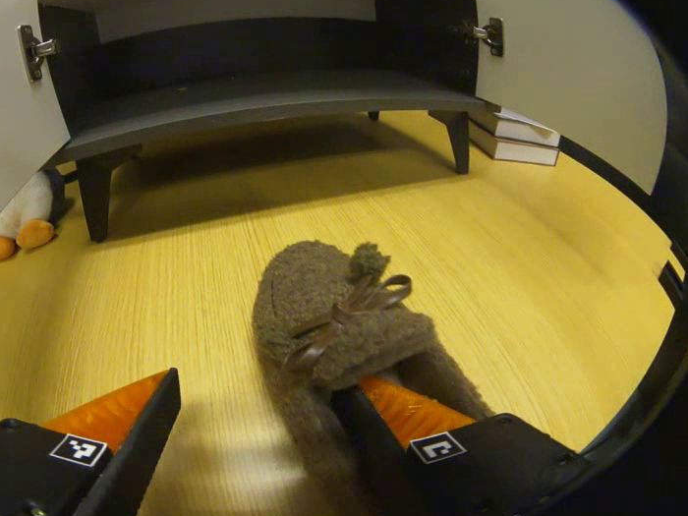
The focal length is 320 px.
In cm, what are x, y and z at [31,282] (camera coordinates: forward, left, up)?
(20.5, 31.8, -3.8)

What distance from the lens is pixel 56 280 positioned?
214 mm

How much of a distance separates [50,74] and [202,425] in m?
0.329

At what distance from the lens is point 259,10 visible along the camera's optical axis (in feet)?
1.146

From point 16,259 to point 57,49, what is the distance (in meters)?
0.289

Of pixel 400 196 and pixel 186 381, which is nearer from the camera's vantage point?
pixel 186 381

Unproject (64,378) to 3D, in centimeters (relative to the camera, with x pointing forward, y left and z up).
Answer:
(14.7, 19.7, -11.1)

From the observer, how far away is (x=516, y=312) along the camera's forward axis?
0.771ft

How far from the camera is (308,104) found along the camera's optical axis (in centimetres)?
24.2

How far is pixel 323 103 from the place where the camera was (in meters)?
0.247

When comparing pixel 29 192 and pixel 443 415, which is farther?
pixel 29 192

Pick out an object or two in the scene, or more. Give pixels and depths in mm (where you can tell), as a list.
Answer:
- brown fuzzy shoe (340, 330)
- plush penguin (26, 217): 222 mm
- wooden floor (188, 266): 251 mm

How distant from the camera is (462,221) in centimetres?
32.3

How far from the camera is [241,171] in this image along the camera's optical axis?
379 millimetres

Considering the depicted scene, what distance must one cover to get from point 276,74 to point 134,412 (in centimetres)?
49.5

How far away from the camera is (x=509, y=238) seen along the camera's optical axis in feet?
1.016

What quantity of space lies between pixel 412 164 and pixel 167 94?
1.135 feet

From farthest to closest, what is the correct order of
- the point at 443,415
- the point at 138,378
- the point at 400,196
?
the point at 400,196
the point at 138,378
the point at 443,415
